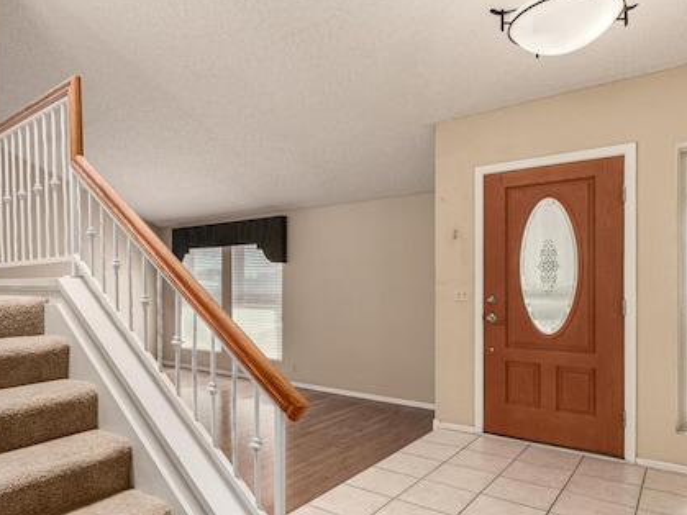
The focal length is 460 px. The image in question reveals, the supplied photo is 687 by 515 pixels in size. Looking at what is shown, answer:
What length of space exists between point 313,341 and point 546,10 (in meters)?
4.52

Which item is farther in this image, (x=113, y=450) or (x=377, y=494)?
(x=377, y=494)

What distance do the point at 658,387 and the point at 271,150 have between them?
3.64m

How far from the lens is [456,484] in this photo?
2734 millimetres

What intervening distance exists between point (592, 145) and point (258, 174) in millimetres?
3154

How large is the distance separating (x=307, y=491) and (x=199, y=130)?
3328 mm

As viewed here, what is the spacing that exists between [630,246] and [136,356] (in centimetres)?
310

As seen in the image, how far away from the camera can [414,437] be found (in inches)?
151

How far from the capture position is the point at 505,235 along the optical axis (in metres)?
3.63

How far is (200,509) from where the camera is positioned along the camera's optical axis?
1.53 meters

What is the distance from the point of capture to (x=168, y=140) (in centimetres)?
457

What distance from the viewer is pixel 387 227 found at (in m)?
5.39

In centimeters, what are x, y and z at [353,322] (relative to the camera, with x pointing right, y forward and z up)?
(9, 555, -80)

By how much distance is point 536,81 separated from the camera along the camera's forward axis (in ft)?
11.1

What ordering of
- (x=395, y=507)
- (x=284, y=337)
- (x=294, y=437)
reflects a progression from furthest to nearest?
1. (x=284, y=337)
2. (x=294, y=437)
3. (x=395, y=507)

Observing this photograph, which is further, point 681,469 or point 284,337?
point 284,337

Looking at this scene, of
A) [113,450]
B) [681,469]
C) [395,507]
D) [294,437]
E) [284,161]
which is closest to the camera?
[113,450]

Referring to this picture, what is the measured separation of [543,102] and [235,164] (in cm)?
295

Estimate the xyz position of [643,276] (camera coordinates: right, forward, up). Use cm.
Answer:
(191, 318, -14)

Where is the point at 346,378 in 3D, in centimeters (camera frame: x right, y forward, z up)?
(1, 553, -148)

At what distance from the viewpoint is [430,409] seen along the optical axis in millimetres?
4915

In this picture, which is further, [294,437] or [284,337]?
[284,337]

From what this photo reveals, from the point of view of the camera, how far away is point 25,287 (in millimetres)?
2276
